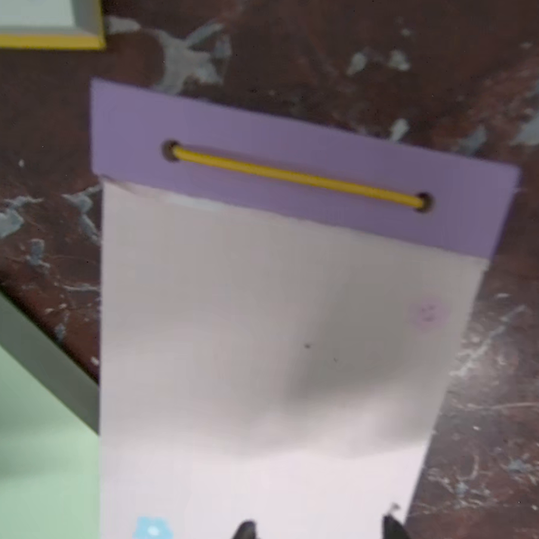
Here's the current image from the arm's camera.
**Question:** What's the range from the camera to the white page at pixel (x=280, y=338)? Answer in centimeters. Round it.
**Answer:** Its depth is about 10 centimeters.

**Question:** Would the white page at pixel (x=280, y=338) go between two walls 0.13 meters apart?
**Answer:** Yes.

